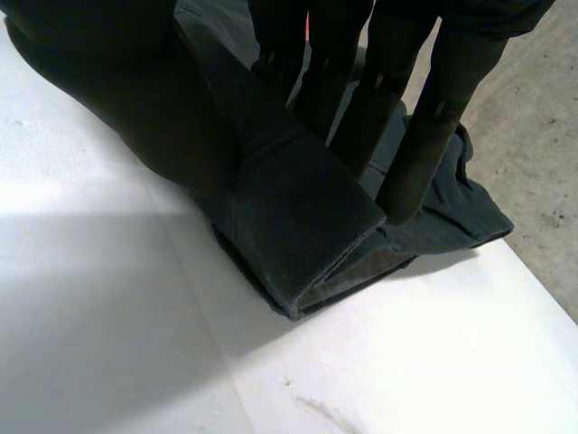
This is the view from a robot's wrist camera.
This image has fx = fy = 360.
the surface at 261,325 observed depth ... 153 mm
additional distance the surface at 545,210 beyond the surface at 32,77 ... 358 mm
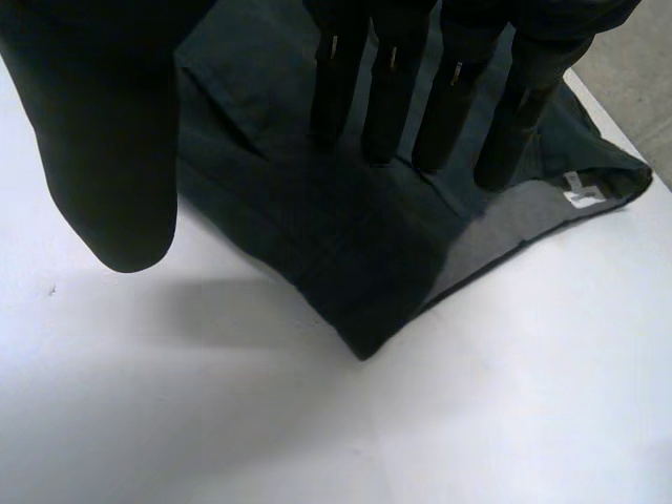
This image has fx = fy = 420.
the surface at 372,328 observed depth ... 173 mm
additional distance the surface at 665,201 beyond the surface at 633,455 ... 277 mm
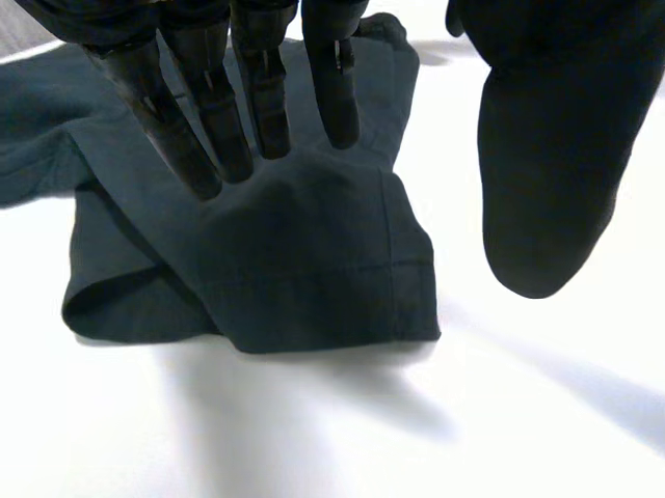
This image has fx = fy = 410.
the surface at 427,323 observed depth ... 203 mm
